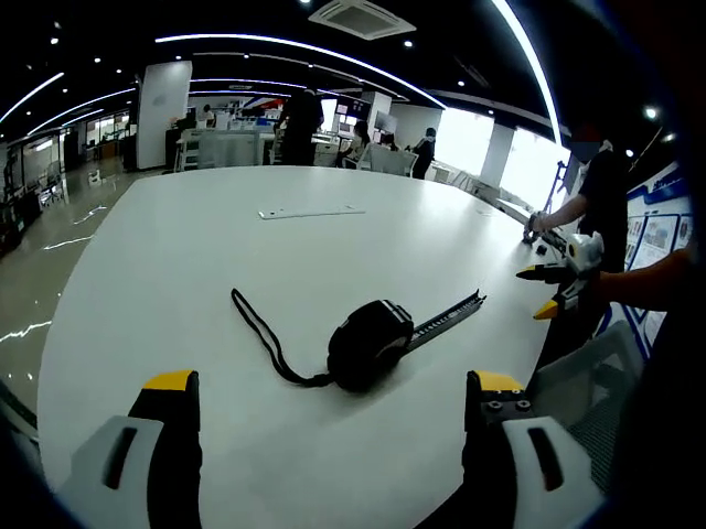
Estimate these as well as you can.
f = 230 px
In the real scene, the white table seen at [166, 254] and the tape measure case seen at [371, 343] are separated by 371 mm, point to point.
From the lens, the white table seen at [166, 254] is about 322 mm away.
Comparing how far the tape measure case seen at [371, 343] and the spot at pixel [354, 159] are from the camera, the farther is the spot at pixel [354, 159].
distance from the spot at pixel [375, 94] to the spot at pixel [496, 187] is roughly 4530 mm
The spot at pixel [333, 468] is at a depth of 144 mm.
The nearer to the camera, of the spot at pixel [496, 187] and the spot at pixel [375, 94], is the spot at pixel [496, 187].
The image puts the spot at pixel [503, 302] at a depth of 415 mm.
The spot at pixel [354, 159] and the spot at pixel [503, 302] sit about 3327 mm from each other.
